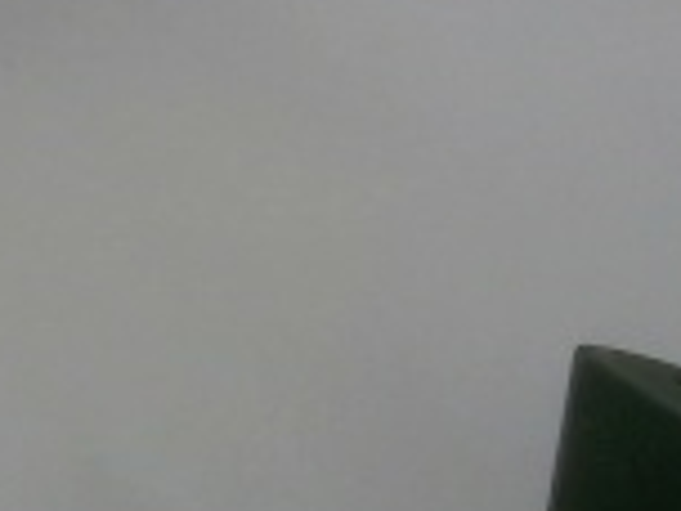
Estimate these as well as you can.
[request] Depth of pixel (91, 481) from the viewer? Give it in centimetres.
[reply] ~19.1 cm.
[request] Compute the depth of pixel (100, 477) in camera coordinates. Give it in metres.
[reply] ~0.192 m.
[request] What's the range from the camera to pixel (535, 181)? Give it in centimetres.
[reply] ~28.0 cm.
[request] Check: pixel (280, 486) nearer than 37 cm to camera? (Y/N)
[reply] Y.
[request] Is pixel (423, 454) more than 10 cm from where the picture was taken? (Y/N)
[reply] Y.
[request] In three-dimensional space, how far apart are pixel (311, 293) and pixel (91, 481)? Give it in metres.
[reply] ~0.073 m.
